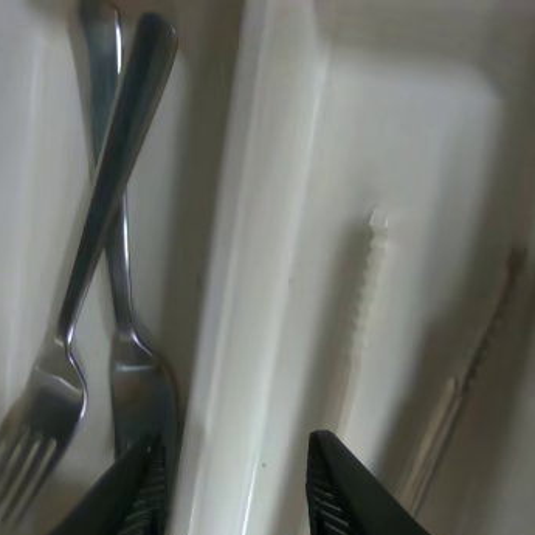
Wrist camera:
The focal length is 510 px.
### left or right for the metal utensil seen at x=37, y=428
left

### Along the tool's pointing axis, how far past the tip is the handle seen at x=154, y=47?
12.2 centimeters

### Left or right: where is the handle seen at x=154, y=47 relative to the jaws?
left

### How far forward, along the gripper's axis, is the metal utensil seen at x=37, y=428 from the tips of the jaws?
8.5 centimeters

